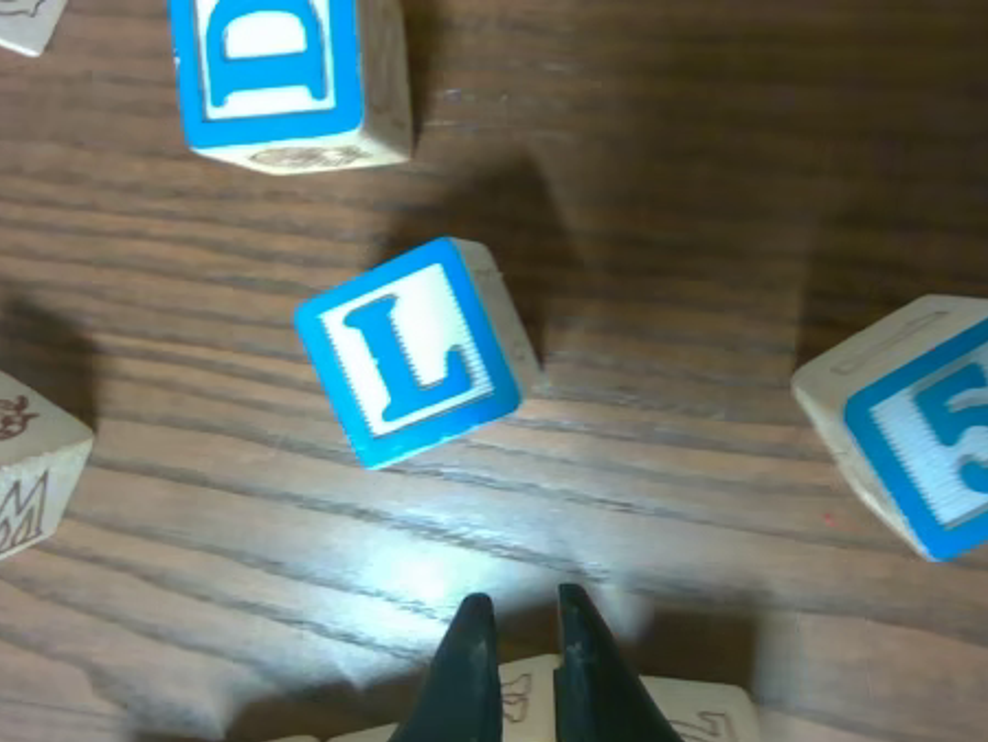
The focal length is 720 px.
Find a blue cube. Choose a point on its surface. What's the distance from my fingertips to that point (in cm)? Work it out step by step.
Where the fingertips would meet: pixel (505, 653), depth ≈ 9.5 cm
Blue cube: pixel (413, 336), depth ≈ 11.4 cm
Forward = object depth − fingertip depth = 11.4 − 9.5 = 1.9 cm
Right of the fingertips ≈ -1.5 cm
Down from the fingertips ≈ -4.4 cm
Straight-line distance = √(forward² + right² + down²) = √(1.9² + (-1.5)² + (-4.4)²) = 5.0 cm
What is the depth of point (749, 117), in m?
0.130
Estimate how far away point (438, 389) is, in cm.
11.5
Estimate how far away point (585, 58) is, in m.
0.132
